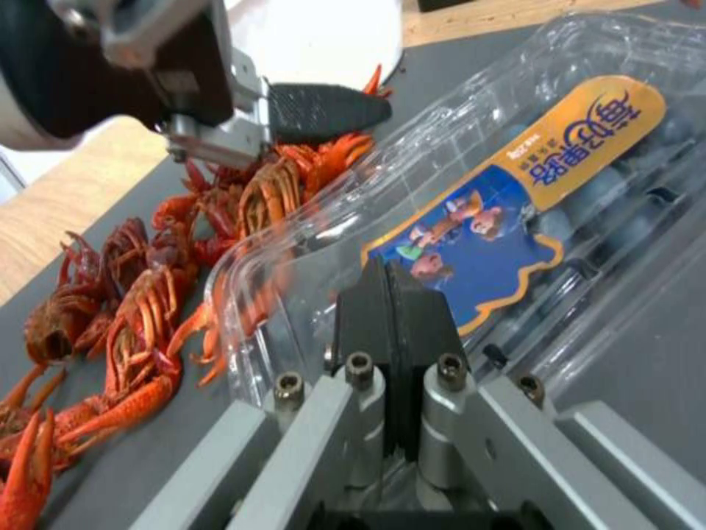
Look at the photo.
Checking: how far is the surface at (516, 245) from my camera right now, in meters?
0.155 meters.
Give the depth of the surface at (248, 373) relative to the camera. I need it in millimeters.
160 millimeters.
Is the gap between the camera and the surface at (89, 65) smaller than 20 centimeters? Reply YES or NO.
YES.
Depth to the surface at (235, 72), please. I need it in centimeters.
15.4 centimeters.
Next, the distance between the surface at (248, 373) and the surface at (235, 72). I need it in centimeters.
9.9 centimeters.
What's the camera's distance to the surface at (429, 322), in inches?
4.2 inches.
